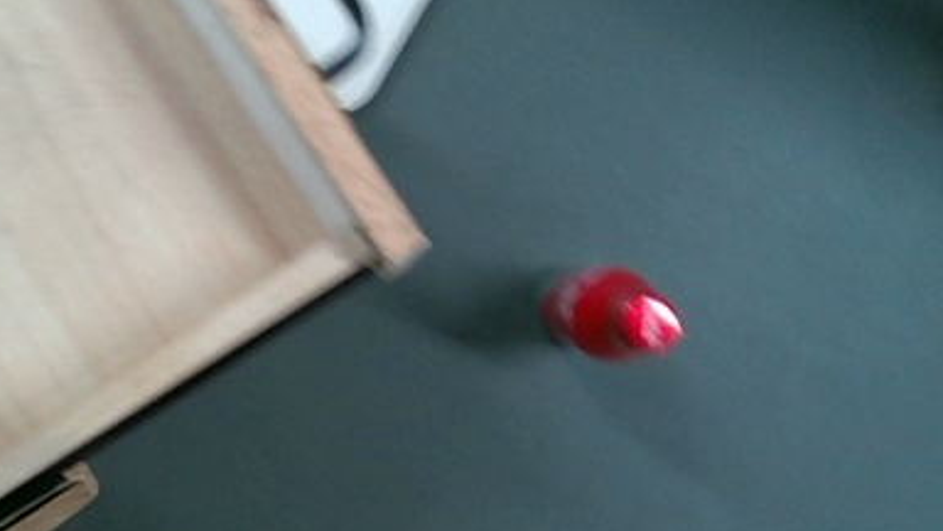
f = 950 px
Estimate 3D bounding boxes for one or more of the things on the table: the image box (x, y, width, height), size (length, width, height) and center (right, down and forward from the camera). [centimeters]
- red bottle: [540, 268, 145, 93], [4.2, 4.2, 19.0], [6.7, 2.4, 55.0] cm

